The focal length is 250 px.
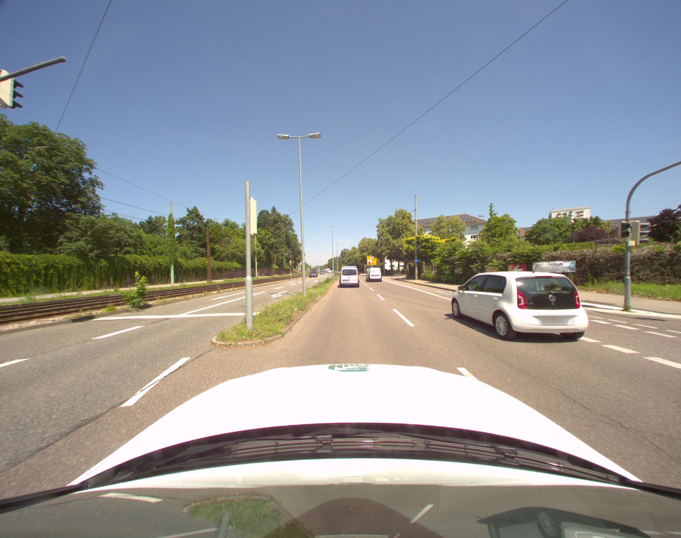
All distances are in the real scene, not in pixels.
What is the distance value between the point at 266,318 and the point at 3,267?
2190 cm

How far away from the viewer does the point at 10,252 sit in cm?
2077

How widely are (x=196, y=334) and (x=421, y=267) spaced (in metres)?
30.0

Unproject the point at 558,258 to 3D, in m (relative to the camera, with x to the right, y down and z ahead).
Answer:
(13.55, -0.57, 16.22)

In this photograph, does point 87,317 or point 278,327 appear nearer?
point 278,327

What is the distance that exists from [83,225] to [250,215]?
2561 cm

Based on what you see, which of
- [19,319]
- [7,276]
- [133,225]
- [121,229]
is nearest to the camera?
[19,319]

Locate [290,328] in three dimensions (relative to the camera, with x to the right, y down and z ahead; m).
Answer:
(-1.44, 1.57, 6.66)

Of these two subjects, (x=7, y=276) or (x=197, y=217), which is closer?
(x=7, y=276)

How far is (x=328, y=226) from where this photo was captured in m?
41.8

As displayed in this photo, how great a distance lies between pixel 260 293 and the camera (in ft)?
61.5

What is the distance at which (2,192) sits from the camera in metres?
17.9

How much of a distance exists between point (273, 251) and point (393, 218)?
35218 mm

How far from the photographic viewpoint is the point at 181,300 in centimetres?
1486

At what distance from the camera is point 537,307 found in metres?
4.78

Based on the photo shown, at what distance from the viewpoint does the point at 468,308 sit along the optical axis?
23.4 ft

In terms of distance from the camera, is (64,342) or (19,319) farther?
(19,319)

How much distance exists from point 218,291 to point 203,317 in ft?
46.9

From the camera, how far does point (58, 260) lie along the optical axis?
19875 millimetres

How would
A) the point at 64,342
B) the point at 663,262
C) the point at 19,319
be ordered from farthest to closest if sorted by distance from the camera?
the point at 663,262 → the point at 19,319 → the point at 64,342

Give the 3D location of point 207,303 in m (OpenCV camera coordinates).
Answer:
(-7.19, 1.86, 13.28)

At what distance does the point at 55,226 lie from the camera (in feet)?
74.0

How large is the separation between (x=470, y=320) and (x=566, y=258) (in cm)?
1338
